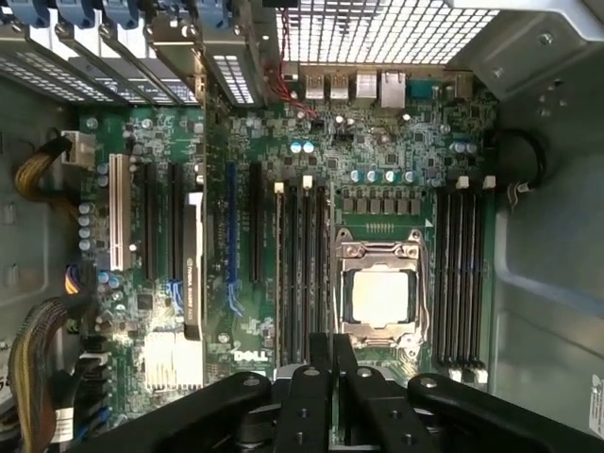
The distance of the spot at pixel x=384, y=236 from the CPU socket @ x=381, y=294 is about 4.5 centimetres.
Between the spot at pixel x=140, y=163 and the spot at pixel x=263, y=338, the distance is 16.4 centimetres.
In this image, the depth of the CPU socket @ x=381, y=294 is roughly 28.5 centimetres.
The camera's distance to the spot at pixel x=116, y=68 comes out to 20.7 centimetres.
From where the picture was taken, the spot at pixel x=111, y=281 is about 27.9 centimetres away.
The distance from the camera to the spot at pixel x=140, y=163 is 27.9 centimetres.
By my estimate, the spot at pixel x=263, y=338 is 29.2 centimetres from the camera.
